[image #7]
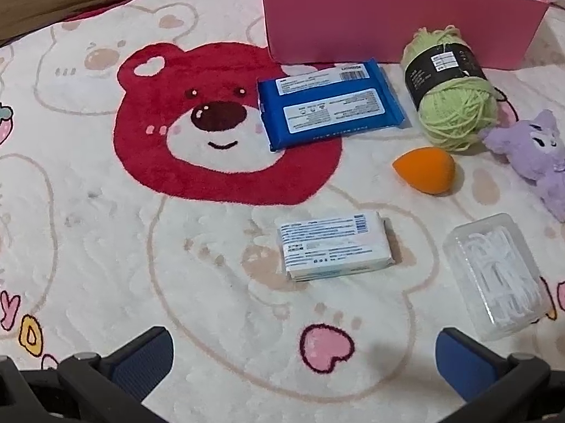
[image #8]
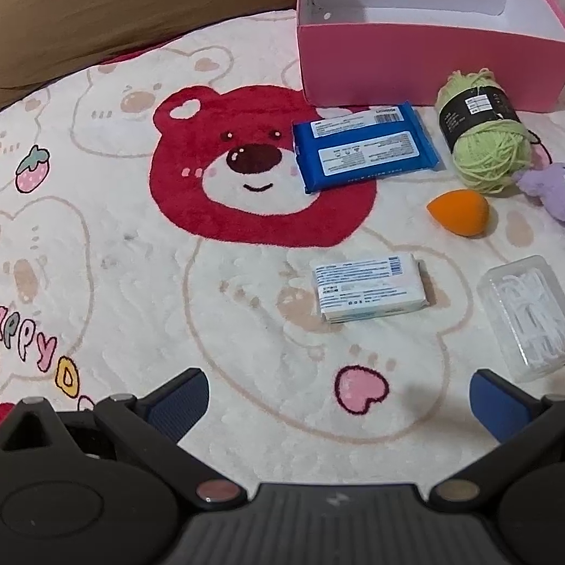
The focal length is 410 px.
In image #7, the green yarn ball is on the right.
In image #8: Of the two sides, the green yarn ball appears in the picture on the right.
